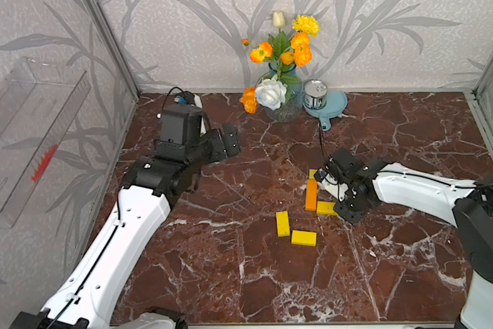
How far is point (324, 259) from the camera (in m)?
0.875
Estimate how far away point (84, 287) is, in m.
0.417
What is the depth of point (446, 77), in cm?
124.3
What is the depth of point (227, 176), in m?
1.029
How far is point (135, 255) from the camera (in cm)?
47.7
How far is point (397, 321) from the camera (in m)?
0.788
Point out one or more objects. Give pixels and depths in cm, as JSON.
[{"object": "short yellow wooden block", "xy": [299, 237], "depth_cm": 90.3}, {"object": "silver metal can", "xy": [315, 89], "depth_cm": 116.3}, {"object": "red clip in shelf", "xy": [45, 161], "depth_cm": 66.9}, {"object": "small yellow wooden block", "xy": [282, 217], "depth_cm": 93.1}, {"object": "artificial flower bouquet", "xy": [290, 46], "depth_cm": 78.6}, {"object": "blue glass vase", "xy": [281, 73], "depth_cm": 101.6}]
